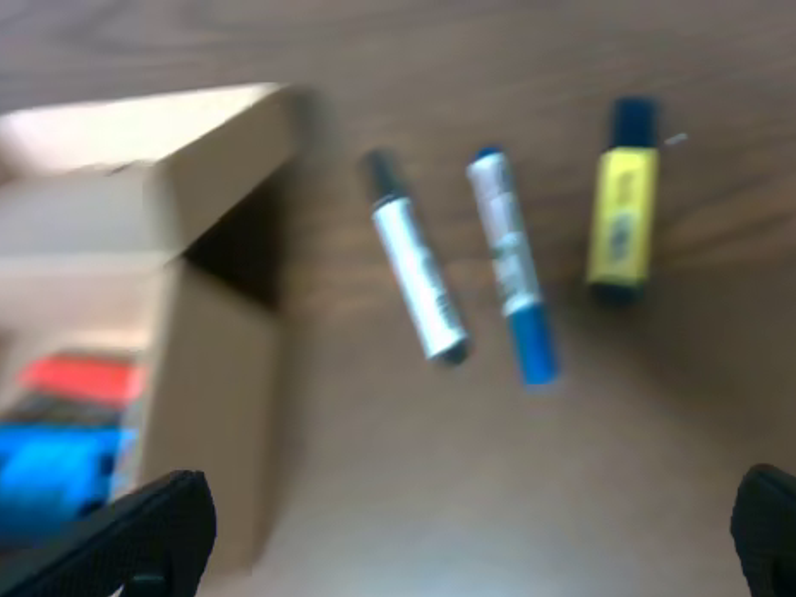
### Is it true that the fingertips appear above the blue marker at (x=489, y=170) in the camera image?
No.

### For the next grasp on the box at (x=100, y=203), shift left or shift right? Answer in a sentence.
The answer is left.

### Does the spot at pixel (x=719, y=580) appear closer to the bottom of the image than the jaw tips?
Yes.

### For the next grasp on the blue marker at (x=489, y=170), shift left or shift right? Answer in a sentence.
The answer is right.

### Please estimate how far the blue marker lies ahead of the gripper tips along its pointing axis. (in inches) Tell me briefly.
Estimated 9.7 in.

